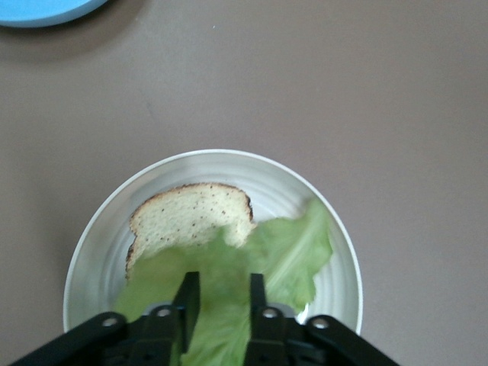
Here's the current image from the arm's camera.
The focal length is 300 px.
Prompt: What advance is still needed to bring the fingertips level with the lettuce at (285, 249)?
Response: I'd say 1.8 cm.

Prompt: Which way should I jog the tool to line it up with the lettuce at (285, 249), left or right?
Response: I'm going with right.

